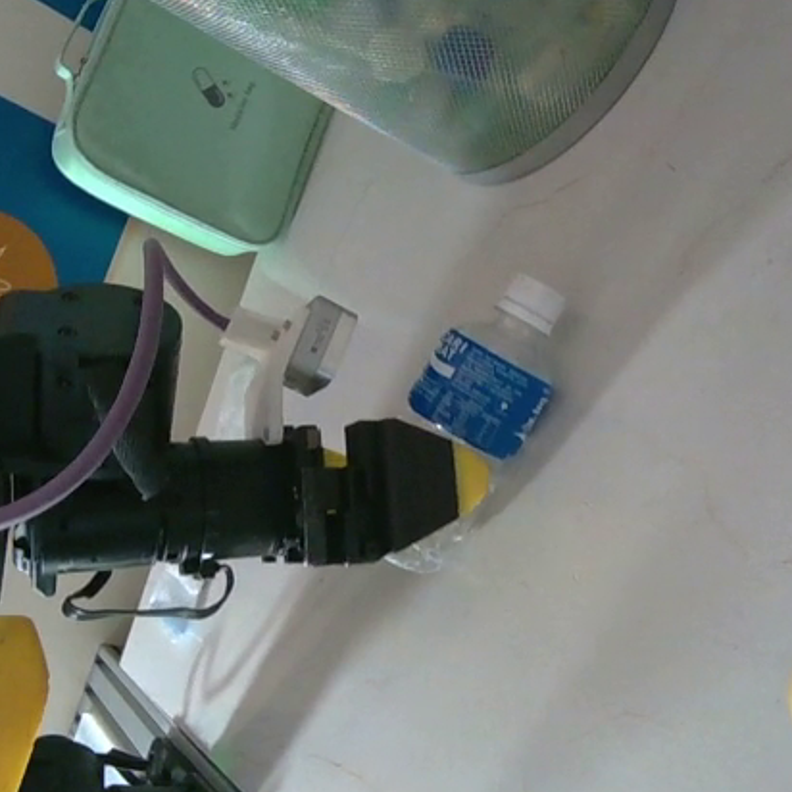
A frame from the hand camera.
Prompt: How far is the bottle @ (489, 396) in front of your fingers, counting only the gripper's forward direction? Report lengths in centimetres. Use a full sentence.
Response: The forward distance from the fingertips along the tool axis to the bottle @ (489, 396) is 26.4 centimetres.

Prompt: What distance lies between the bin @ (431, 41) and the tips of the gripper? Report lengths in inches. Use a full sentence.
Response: Measured from the fingertips, the bin @ (431, 41) is 14.6 inches away.

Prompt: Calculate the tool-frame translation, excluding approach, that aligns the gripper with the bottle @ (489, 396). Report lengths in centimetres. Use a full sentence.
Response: Aligning the claw with the bottle @ (489, 396) in the end effector's frame takes 3.6 centimetres right and 10.1 centimetres down.

